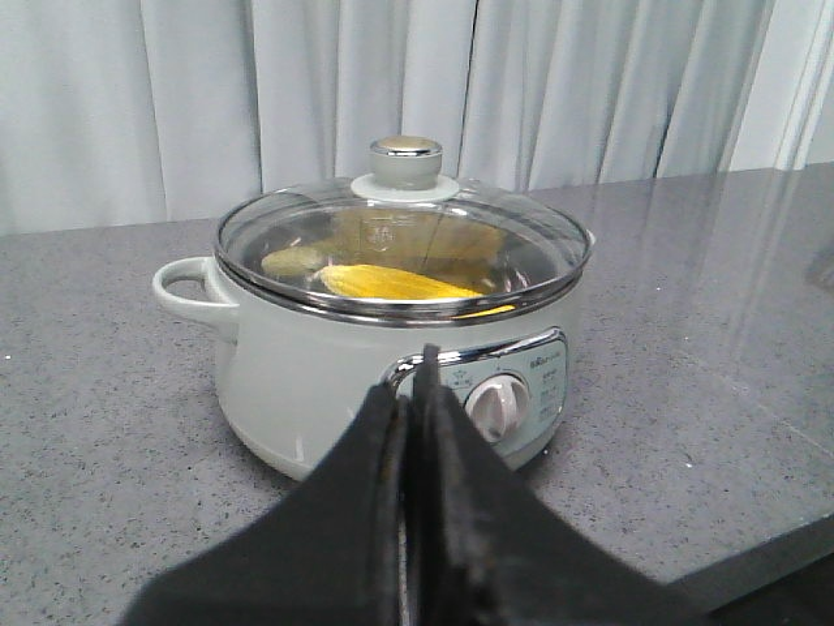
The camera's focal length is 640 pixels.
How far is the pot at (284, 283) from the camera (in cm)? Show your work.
Actual span: about 22.5 cm
Edges: (183, 317), (578, 295)
Span in pixels = sqrt((578 - 183)^2 + (317 - 295)^2) = 396 px
Depth = focal length * actual span / span in pixels = 640 * 22.5 / 396 = 36.4 cm
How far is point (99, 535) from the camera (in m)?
0.357
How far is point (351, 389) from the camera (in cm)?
33.5
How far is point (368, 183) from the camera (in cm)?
40.6
